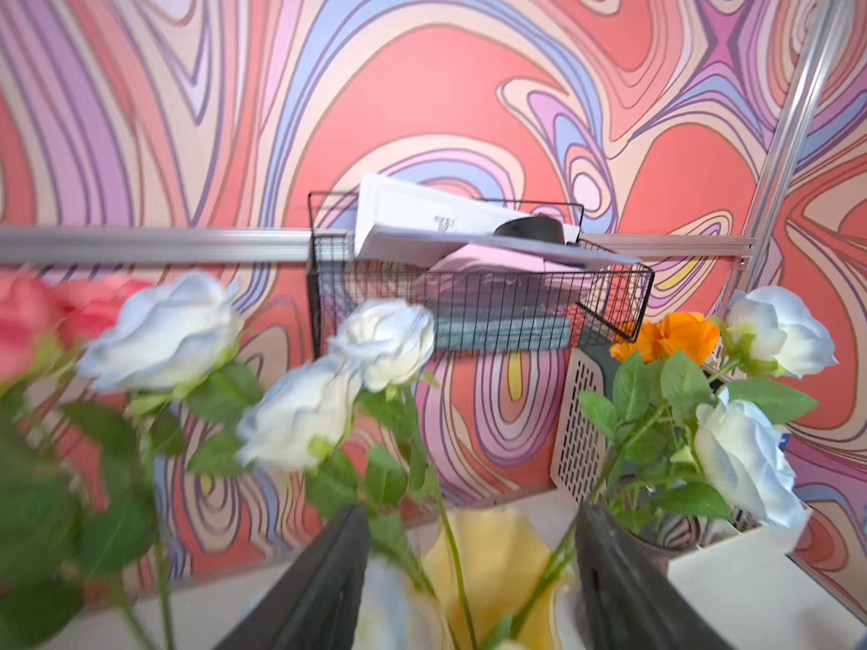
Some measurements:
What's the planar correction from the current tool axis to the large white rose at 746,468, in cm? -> Move the gripper 19.0 cm right and 10.8 cm down.
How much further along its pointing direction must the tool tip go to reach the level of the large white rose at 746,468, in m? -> The large white rose at 746,468: 0.115 m.
